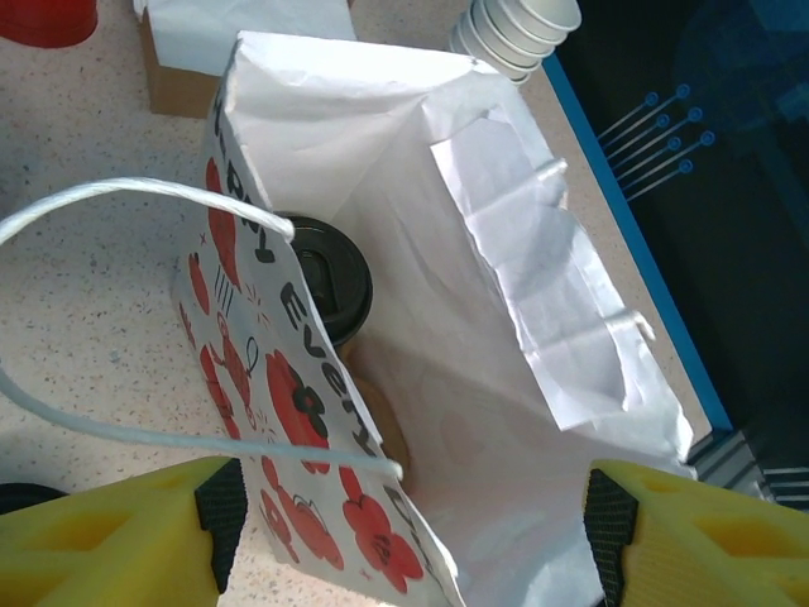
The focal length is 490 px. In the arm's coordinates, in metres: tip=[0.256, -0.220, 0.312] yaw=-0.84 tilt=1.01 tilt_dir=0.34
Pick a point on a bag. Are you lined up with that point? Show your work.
Bag: at (501, 344)
Going straight down, the gripper lands at: (185, 510)
Gap right in the image ~ 0.114 m
Gap up in the image ~ 0.081 m
Image right, in the arm's axes = (cos(yaw), sin(yaw)) = (cos(-0.84), sin(-0.84)) = (0.667, -0.745)
Image up, in the arm's axes = (-sin(yaw), cos(yaw)) = (0.745, 0.667)
Move = gap right * image right + gap up * image up = 0.114 * (0.667, -0.745) + 0.081 * (0.745, 0.667) = (0.136, -0.031) m
Goal = tip + move = (0.256, -0.220) + (0.136, -0.031) = (0.392, -0.251) m
Distance to move = sqrt(0.136**2 + (-0.031)**2) = 0.139 m
Lined up (within 0.02 m)? 0.139 >= 0.02, so no
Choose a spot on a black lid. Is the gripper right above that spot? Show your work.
Black lid: at (333, 262)
Going straight down, the gripper lands at: (185, 510)
Gap right in the image ~ 0.043 m
Gap up in the image ~ 0.140 m
Image right, in the arm's axes = (cos(yaw), sin(yaw)) = (cos(-0.84), sin(-0.84)) = (0.667, -0.745)
Image up, in the arm's axes = (-sin(yaw), cos(yaw)) = (0.745, 0.667)
Move = gap right * image right + gap up * image up = 0.043 * (0.667, -0.745) + 0.140 * (0.745, 0.667) = (0.133, 0.061) m
Goal = tip + move = (0.256, -0.220) + (0.133, 0.061) = (0.389, -0.159) m
Distance to move = sqrt(0.133**2 + 0.061**2) = 0.146 m
Lined up (within 0.02 m)? 0.146 >= 0.02, so no
